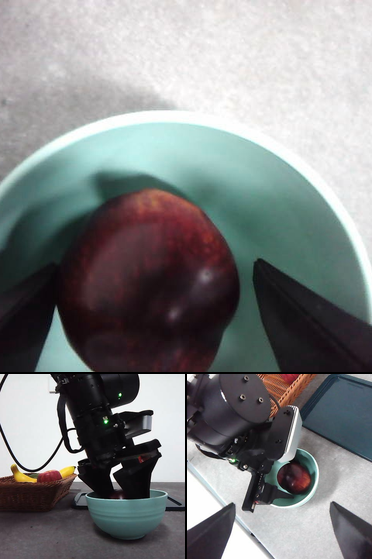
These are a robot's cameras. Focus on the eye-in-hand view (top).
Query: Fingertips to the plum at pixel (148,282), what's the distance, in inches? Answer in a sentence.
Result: The plum at pixel (148,282) sits 1.0 inches from the gripper's fingertips.
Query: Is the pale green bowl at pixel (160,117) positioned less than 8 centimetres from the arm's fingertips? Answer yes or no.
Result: Yes.
